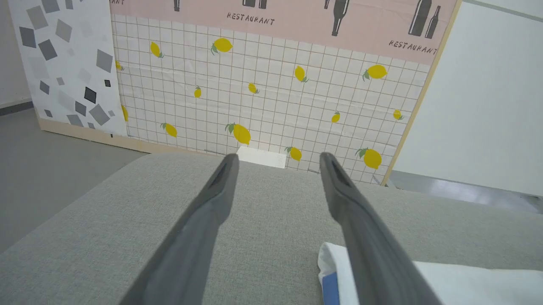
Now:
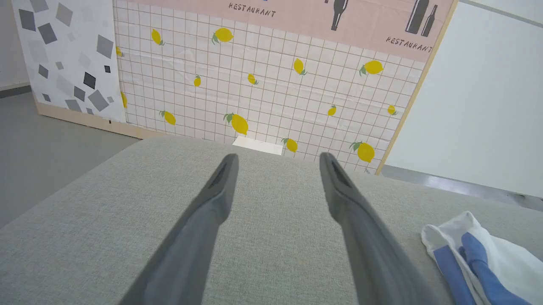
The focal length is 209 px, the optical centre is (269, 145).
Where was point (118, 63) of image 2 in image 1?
[118, 77]
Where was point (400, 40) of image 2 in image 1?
[403, 43]
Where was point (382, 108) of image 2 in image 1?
[388, 113]
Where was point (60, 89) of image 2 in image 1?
[61, 104]
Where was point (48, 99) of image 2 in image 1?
[50, 114]
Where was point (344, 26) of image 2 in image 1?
[345, 32]
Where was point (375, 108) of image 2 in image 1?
[380, 113]
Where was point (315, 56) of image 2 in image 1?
[316, 62]
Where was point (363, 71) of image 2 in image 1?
[366, 76]
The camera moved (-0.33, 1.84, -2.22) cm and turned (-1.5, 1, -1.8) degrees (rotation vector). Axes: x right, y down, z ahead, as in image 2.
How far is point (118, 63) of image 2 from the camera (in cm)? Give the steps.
Match in image 1: (118, 77)
Lens distortion: small
Without the rotation = (118, 77) rotated by (1.5, -1, 1.8) degrees = (113, 65)
Shift in x = 113 - 118 = -5 px, too small to triangulate
Depth by eye ≈ 91.9 cm
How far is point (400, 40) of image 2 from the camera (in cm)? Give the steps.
Match in image 1: (403, 43)
Lens distortion: small
Without the rotation = (403, 43) rotated by (1.5, -1, 1.8) degrees = (403, 42)
Shift in x = 403 - 400 = 3 px, too small to triangulate
Depth by eye ≈ 75.1 cm
